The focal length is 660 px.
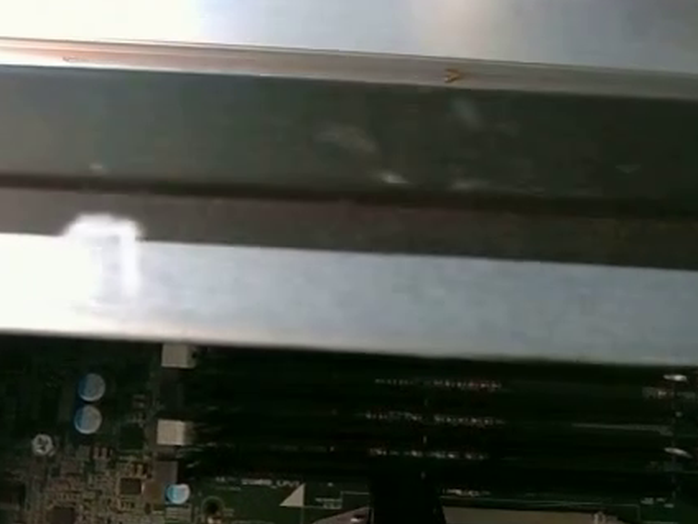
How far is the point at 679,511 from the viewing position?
18.5cm

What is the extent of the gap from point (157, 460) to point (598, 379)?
12.4cm

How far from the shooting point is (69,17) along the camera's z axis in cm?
23.0

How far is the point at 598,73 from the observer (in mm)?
226

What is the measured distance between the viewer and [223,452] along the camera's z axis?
18.7 cm

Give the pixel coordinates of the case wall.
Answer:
[366, 299]

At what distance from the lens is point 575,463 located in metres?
0.185

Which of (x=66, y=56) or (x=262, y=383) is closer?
(x=262, y=383)

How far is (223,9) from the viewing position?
0.757 ft

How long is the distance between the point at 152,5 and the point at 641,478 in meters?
0.221

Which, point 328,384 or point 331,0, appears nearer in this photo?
point 328,384

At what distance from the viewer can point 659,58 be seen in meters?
0.226

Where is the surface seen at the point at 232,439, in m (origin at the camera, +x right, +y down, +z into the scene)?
(-0.033, 0.050, 0.187)

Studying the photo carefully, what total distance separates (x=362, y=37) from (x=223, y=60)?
5.0cm

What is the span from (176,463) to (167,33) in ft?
0.480

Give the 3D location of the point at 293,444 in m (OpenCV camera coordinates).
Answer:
(-0.016, 0.052, 0.188)

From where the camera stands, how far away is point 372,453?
0.611 feet
